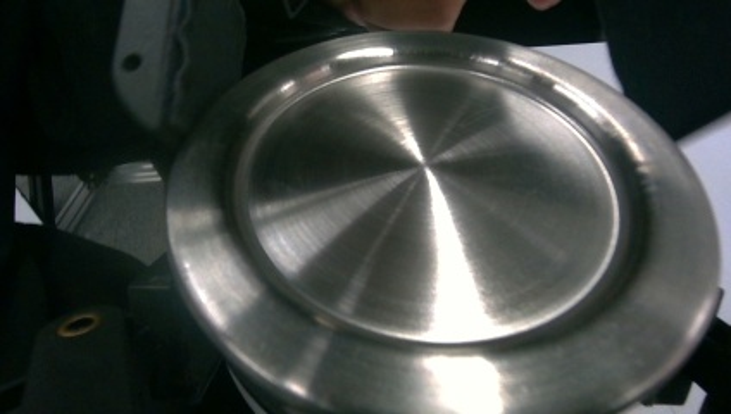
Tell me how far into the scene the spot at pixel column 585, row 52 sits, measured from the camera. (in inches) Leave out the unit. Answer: 16.2
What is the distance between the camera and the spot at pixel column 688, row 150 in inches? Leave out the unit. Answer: 11.8
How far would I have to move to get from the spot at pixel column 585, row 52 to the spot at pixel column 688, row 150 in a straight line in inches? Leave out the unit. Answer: 6.6
